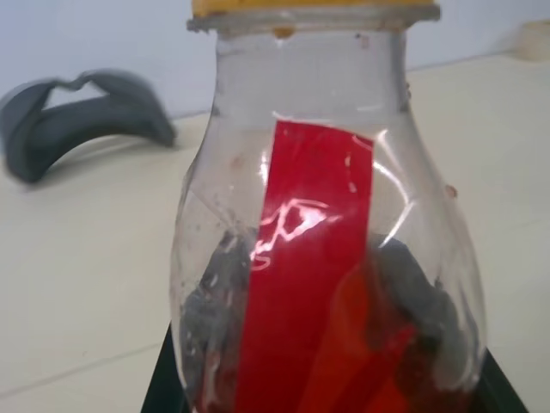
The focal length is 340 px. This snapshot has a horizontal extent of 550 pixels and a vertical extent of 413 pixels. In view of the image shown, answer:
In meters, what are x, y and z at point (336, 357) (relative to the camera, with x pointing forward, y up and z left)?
(0.050, -0.022, -0.009)

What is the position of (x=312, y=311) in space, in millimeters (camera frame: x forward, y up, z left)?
(51, -16, -6)

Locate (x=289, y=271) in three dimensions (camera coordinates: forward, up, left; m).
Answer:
(0.068, -0.013, -0.003)

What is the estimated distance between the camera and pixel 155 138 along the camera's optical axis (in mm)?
361

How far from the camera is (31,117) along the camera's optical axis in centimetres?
30.7

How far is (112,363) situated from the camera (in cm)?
17.4

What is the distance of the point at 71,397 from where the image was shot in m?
0.160

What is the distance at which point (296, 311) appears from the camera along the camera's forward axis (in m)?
0.051

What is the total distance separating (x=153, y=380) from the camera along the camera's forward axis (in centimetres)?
5.6

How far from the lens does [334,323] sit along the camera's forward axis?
48mm

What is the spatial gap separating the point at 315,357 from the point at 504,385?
1.40 inches

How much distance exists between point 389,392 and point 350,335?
0.015m

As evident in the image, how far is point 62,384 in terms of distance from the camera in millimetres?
167

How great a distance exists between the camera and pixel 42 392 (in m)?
0.164
